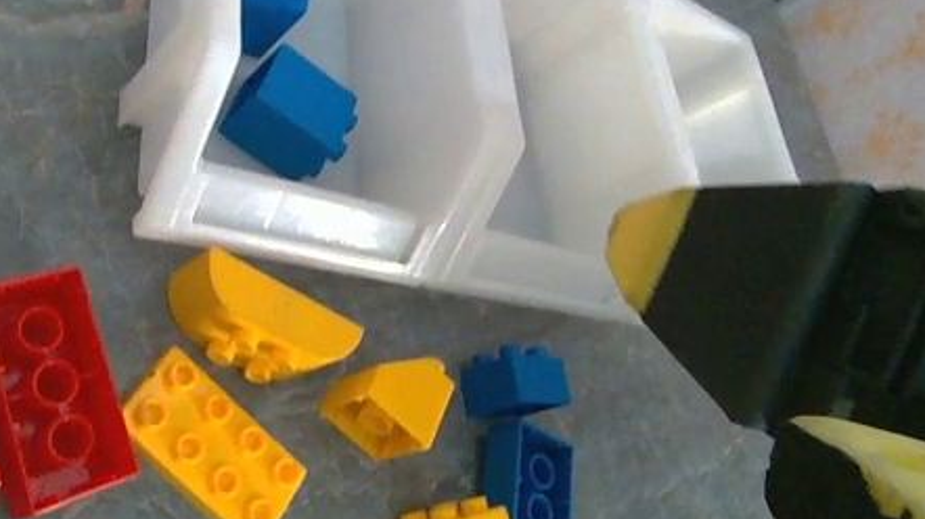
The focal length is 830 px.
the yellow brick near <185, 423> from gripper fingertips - 18.3 cm
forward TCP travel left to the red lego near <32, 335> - 12.1 cm
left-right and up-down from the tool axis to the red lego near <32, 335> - 9.5 cm left / 7.8 cm down
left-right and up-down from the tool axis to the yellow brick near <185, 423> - 5.5 cm left / 11.8 cm down
